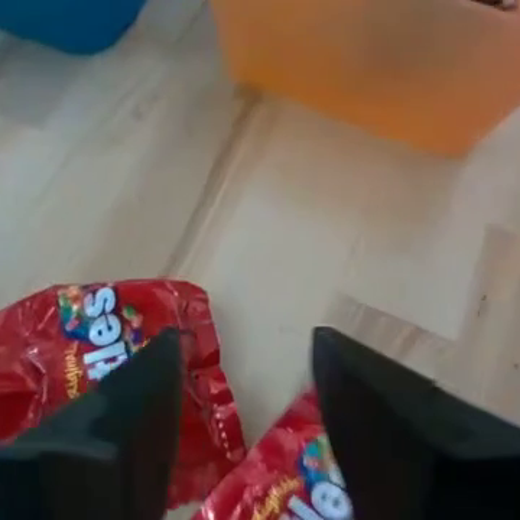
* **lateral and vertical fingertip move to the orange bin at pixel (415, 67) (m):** right 0.06 and up 0.06
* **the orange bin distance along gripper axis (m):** 0.06
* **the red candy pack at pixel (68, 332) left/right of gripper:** left
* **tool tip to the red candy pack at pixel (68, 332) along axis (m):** 0.03
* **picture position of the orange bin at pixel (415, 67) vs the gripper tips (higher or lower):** higher
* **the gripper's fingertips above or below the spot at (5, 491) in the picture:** above
